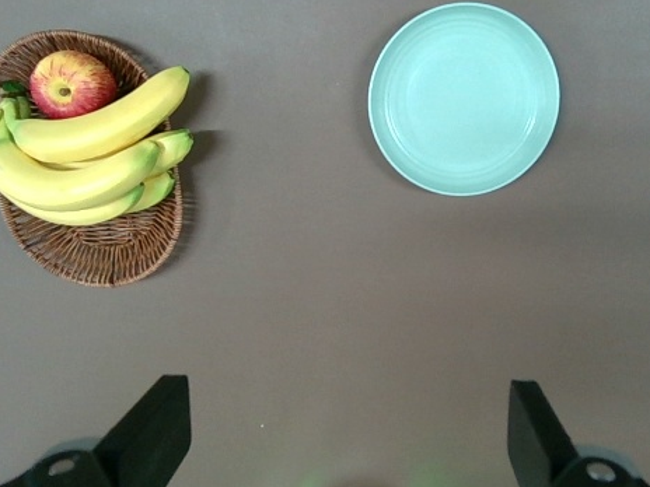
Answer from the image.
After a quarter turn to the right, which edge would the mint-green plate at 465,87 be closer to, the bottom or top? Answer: bottom
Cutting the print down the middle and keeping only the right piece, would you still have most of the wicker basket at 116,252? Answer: no
